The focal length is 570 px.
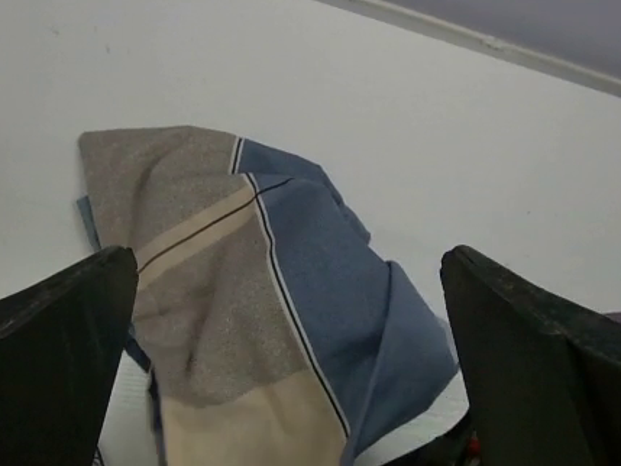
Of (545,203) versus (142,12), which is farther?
(545,203)

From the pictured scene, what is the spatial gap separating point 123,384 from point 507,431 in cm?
39.3

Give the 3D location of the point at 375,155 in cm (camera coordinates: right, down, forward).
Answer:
(6.6, -7.9, 56.9)

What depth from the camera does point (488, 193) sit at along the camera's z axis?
1.942 feet

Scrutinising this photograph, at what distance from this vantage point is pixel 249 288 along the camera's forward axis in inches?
19.21

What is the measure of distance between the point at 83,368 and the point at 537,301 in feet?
0.300

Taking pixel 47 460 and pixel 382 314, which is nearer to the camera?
pixel 47 460

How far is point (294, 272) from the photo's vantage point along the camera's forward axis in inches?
16.92

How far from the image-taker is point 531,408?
0.095 meters

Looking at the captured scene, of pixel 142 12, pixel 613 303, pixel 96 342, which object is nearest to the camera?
pixel 96 342

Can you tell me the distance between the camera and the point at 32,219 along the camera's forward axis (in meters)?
0.465

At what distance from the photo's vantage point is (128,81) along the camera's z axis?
52.5 centimetres

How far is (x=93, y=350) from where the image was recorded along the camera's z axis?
0.124m

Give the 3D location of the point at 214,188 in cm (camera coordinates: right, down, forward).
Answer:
(-8.5, -4.0, 50.5)

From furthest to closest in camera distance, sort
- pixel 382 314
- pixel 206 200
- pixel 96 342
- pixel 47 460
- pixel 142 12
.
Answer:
1. pixel 142 12
2. pixel 206 200
3. pixel 382 314
4. pixel 96 342
5. pixel 47 460

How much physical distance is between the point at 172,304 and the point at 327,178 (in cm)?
18.3

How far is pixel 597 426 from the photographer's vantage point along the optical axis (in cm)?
7.4

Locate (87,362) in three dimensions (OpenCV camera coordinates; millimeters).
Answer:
(-47, 27, 121)

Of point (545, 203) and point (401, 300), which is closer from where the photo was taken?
point (401, 300)

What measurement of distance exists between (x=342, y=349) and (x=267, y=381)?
0.285ft

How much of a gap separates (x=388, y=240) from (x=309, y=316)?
153mm

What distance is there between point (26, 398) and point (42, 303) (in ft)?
0.056

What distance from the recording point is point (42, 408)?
10.2 cm
